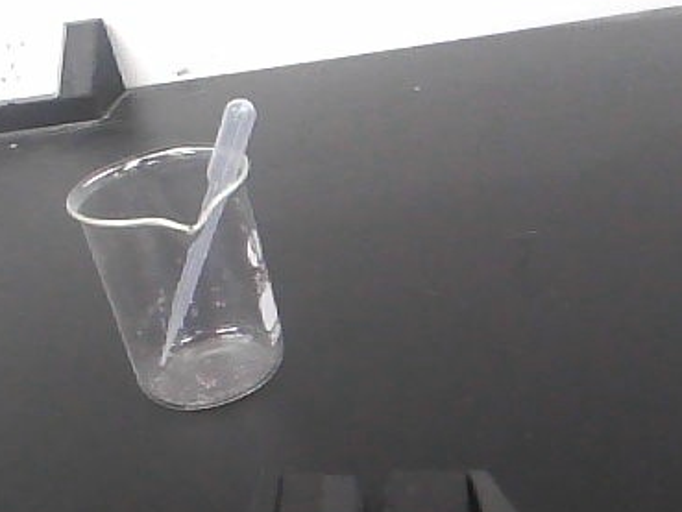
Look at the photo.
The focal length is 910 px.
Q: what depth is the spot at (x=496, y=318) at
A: 404 mm.
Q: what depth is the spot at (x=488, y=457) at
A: 326 mm.
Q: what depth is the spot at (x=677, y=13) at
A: 745 mm.
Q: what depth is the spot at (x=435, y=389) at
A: 367 mm.
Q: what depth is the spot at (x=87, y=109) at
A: 801 mm.
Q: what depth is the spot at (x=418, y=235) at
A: 489 mm.
